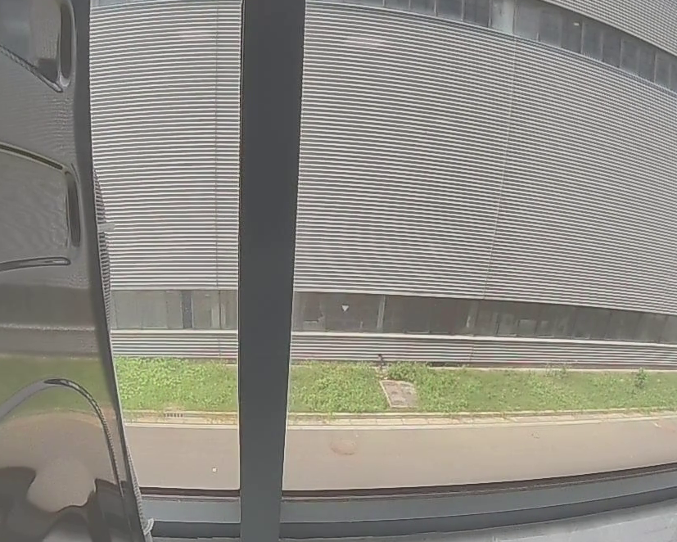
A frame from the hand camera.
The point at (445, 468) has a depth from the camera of 84.9 centimeters.
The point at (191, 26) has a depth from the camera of 54.6 centimeters.
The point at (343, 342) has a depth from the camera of 73.7 centimeters.
